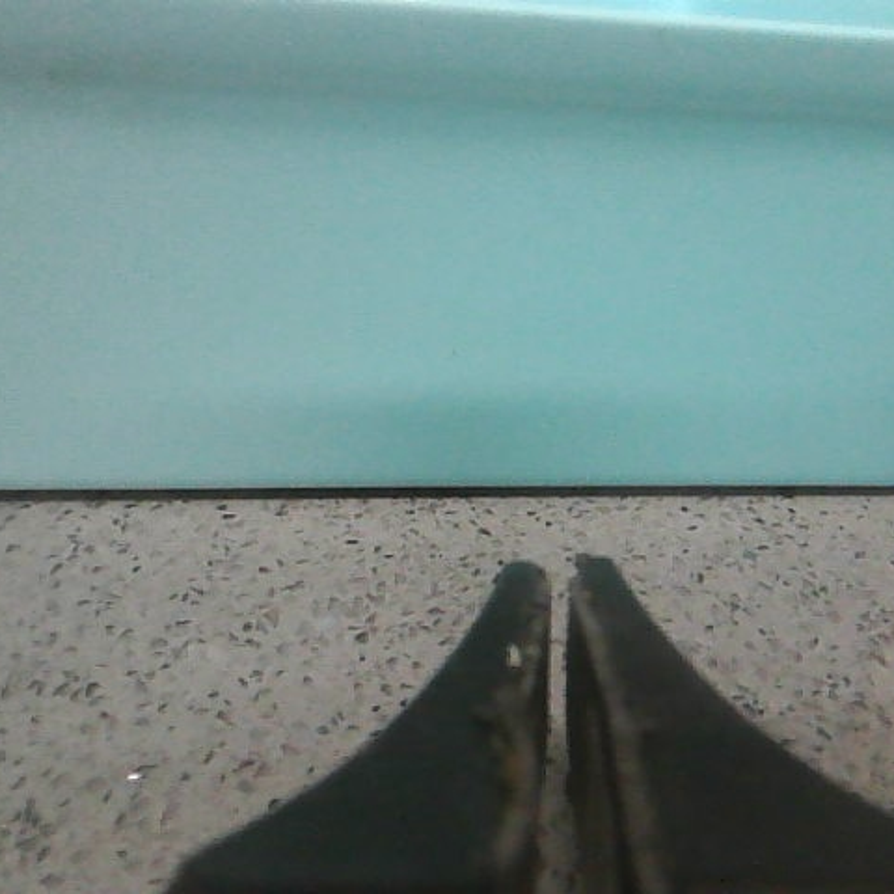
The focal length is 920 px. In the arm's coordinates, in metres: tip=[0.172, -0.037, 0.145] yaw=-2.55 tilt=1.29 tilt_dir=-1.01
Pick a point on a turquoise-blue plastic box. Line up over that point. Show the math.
Turquoise-blue plastic box: pixel (513, 243)
Going straight down, the gripper lands at: (514, 842)
Offset right in the picture ≈ -0.010 m
Offset up in the picture ≈ 0.074 m
Picture right, in the arm's axes = (cos(yaw), sin(yaw)) = (cos(-2.55), sin(-2.55)) = (-0.830, -0.558)
Picture up, in the arm's axes = (-sin(yaw), cos(yaw)) = (0.558, -0.830)
Move = offset right * picture right + offset up * picture up = -0.010 * (-0.830, -0.558) + 0.074 * (0.558, -0.830) = (0.050, -0.056) m
New position = tip + move = (0.172, -0.037) + (0.050, -0.056) = (0.222, -0.093) m
Length of the move = sqrt(0.050^2 + (-0.056)^2) = 0.075 m
Already lined up (within 0.02 m)? 0.075 >= 0.02, so no
